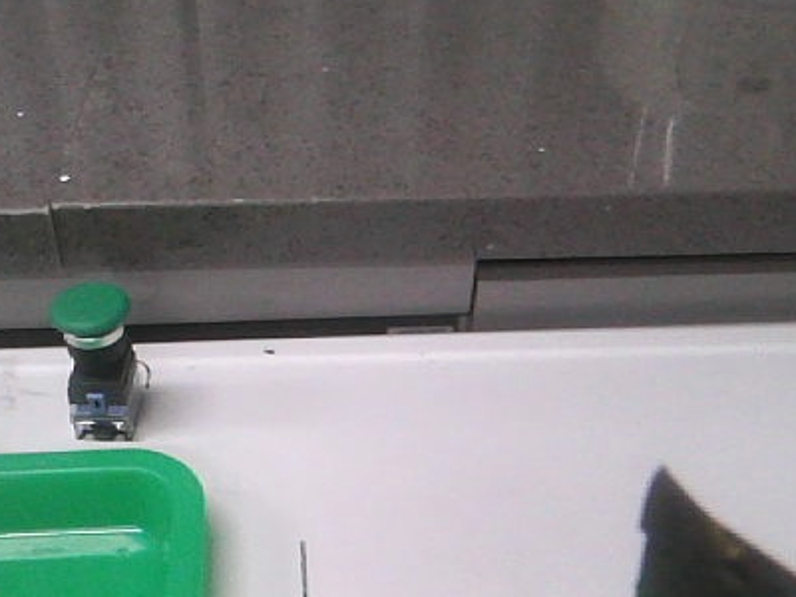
gripper has to go left to reach the green tray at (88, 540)? Answer yes or no. yes
How far forward until the jaws are level with the green tray (mm)? Tell me briefly. Looks like 286 mm.
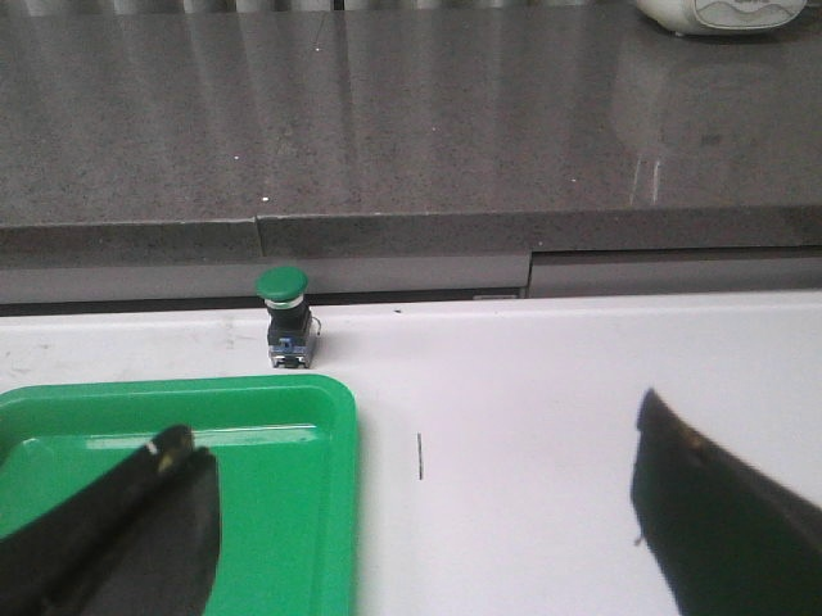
gripper has to go left to reach the green tray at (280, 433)? Answer yes or no. yes
How far forward until the jaws are level with the green tray (mm)? Tell me briefly. Looks like 286 mm.
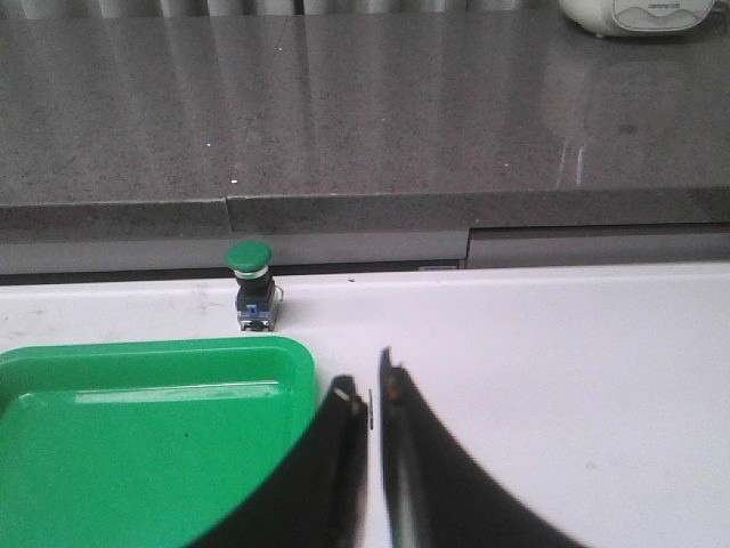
gripper has to go left to reach the green tray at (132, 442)? Answer yes or no. yes
How far forward until the jaws are level with the green tray (mm)? Tell me briefly. Looks like 239 mm.
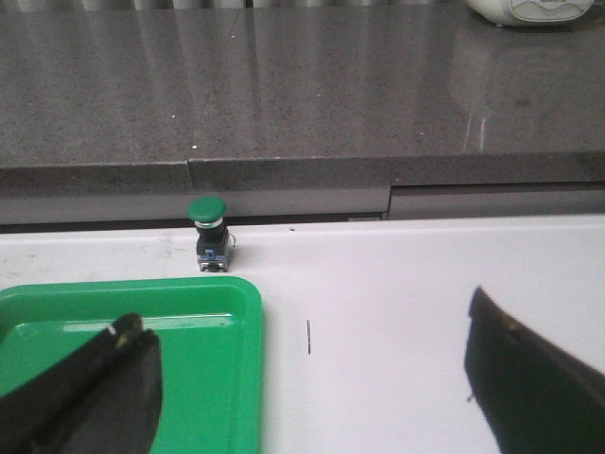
gripper has to go left to reach the green tray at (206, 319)? Answer yes or no. yes
How far forward until the jaws are level with the green tray (mm)? Tell me briefly. Looks like 286 mm.
